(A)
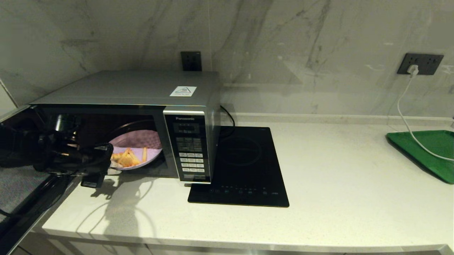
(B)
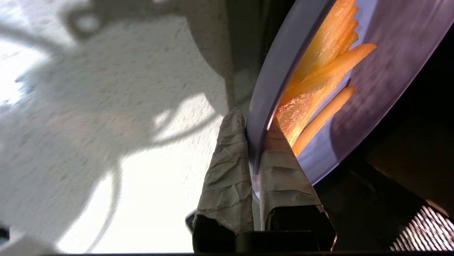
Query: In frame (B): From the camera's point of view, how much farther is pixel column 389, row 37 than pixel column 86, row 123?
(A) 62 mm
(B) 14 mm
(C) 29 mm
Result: C
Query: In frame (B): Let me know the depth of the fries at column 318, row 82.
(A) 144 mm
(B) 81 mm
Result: A
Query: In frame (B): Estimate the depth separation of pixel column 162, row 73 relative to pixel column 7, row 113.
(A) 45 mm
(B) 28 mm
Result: A
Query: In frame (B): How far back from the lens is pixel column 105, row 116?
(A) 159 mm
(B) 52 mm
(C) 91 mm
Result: A
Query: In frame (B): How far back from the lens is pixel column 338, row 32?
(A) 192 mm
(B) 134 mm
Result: B
